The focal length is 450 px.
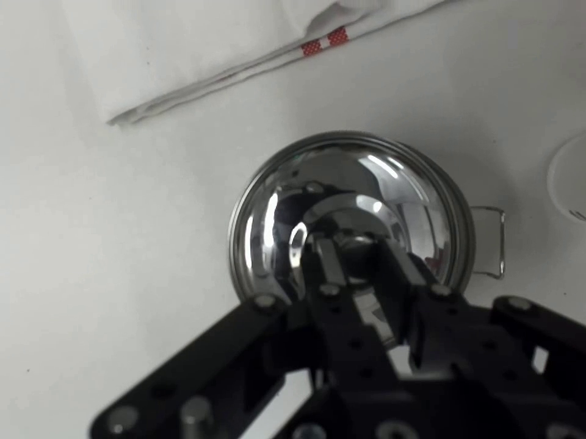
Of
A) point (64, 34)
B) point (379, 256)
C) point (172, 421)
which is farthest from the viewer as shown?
point (64, 34)

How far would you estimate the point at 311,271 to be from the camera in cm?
15.2

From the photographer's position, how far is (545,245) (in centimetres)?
23.2

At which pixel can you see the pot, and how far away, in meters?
[501, 243], 0.232 meters

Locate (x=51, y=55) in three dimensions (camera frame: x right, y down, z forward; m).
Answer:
(-0.139, -0.095, 0.253)

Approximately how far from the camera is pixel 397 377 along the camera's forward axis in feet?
0.299

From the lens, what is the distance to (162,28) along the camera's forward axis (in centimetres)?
22.3

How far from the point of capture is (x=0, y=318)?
0.279 meters

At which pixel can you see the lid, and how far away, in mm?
(338, 167), 188 mm

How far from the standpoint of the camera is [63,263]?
0.268m

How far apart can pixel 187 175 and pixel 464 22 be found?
0.163 metres

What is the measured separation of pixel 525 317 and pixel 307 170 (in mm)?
99

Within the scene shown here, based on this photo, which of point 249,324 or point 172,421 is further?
point 249,324

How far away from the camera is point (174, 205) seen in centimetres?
25.5

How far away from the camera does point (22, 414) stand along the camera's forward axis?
28.6 centimetres

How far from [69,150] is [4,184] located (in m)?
0.050

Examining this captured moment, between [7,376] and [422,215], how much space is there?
27.8cm

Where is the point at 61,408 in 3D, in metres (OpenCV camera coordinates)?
(-0.148, 0.121, 0.281)

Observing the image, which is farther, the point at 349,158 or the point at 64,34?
the point at 64,34
